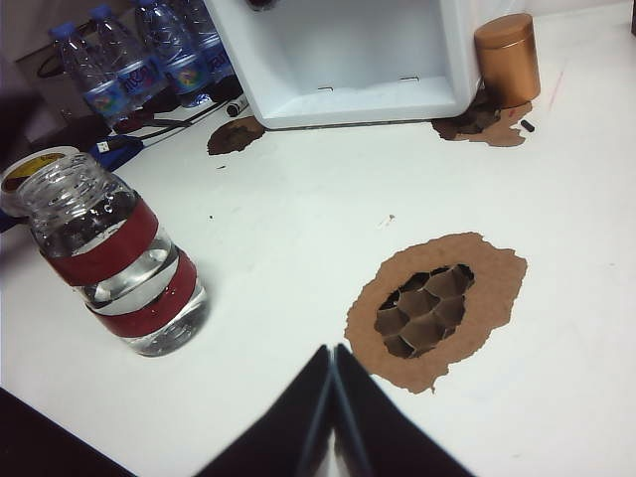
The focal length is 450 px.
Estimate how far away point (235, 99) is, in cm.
67.4
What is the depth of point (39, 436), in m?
0.282
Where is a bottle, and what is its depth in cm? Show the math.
Location: (95, 231)
Edge pixels: (41, 167), (188, 338)
Size in pixels = √((188 - 41)² + (338 - 167)²) = 225 px
Real size ≈ 13.5 cm
Depth = focal length × real size / size in pixels = 450 × 13.5 / 225 = 27.0 cm
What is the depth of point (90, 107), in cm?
74.4
